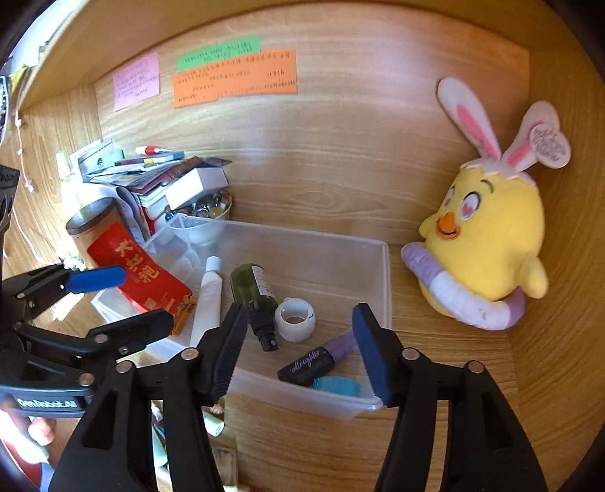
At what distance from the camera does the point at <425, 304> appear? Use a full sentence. The point at <425, 304> lies at roughly 24.7 centimetres from the camera.
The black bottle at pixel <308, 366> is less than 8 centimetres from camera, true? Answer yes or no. no
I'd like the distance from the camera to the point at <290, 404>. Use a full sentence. The distance between the lens and the point at <290, 404> is 15.1 centimetres.
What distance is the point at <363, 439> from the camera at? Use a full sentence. The point at <363, 439> lies at roughly 13.9 centimetres from the camera.
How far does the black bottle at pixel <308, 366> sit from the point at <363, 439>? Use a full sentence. Measured in 3D, the distance from the point at <363, 439> to the black bottle at pixel <308, 366> is 8.3 centimetres.
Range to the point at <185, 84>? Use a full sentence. The point at <185, 84> is at a depth of 26.2 centimetres.
